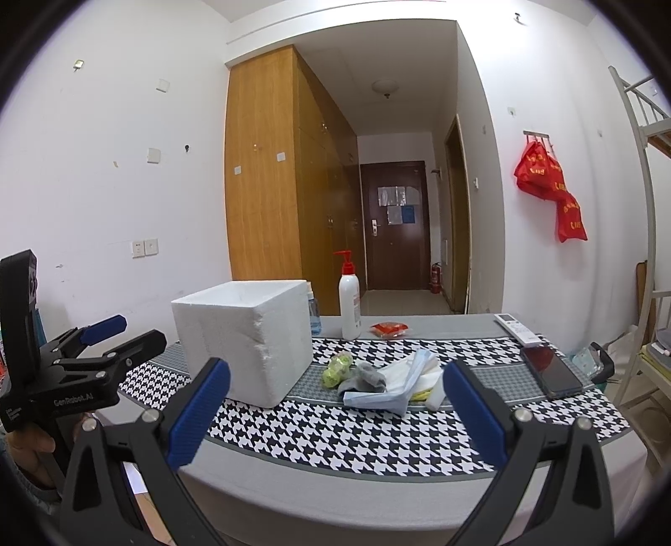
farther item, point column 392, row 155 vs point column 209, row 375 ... Point column 392, row 155
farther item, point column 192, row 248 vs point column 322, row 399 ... Point column 192, row 248
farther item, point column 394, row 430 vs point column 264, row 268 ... Point column 264, row 268
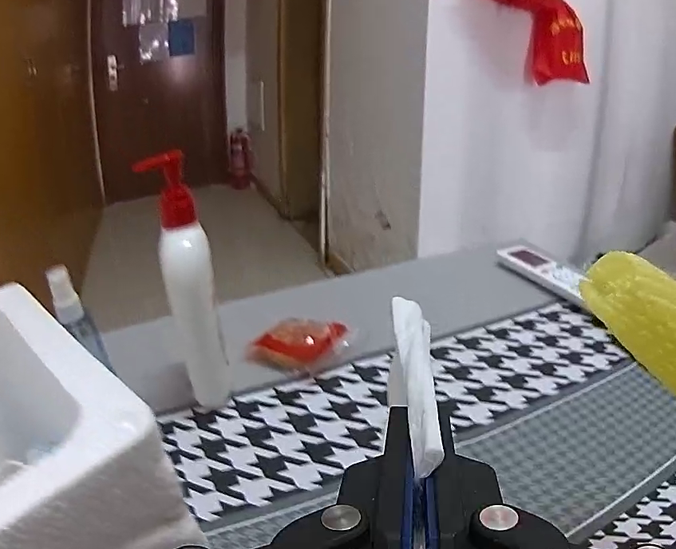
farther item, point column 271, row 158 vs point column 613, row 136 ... Point column 271, row 158
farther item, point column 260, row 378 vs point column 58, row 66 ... Point column 58, row 66
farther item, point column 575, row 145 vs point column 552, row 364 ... Point column 575, row 145
